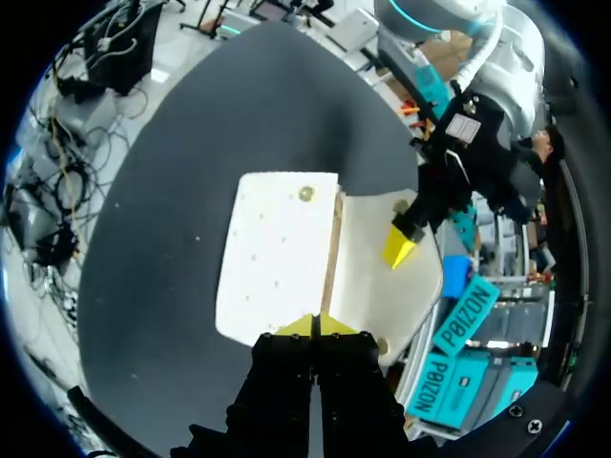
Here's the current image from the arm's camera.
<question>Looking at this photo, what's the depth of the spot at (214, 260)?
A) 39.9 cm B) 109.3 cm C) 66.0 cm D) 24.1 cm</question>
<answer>D) 24.1 cm</answer>
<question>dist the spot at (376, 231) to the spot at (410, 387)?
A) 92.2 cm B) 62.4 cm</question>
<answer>A) 92.2 cm</answer>
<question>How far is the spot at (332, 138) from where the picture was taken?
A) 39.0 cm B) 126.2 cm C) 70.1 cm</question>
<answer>A) 39.0 cm</answer>
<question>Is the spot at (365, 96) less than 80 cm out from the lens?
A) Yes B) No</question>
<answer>A) Yes</answer>
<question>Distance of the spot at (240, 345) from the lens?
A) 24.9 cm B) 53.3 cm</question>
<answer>A) 24.9 cm</answer>
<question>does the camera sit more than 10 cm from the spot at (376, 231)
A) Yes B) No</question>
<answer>A) Yes</answer>
